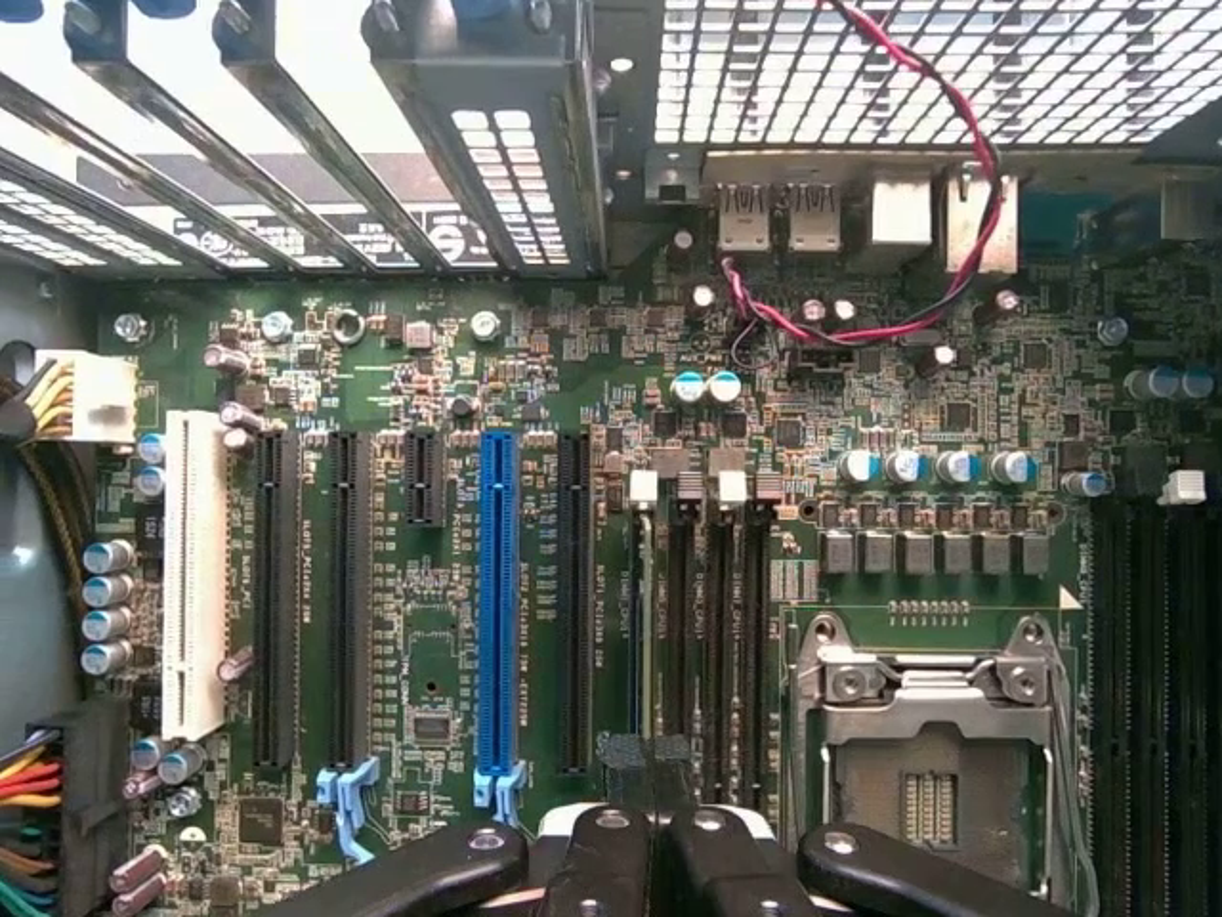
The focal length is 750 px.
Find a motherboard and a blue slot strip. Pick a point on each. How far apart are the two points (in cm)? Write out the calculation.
Motherboard: pixel (527, 539), depth ≈ 20.8 cm
Blue slot strip: pixel (499, 449), depth ≈ 20.1 cm
Gap across the image ≈ 2.6 cm
Depth gap = 20.8 - 20.1 = 0.7 cm
Straight-line distance = sqrt(gap across the image^2 + depth gap^2) = sqrt(2.6^2 + 0.7^2) = 2.7 cm
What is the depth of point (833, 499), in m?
0.21
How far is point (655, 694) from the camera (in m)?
0.20
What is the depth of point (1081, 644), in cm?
20.4
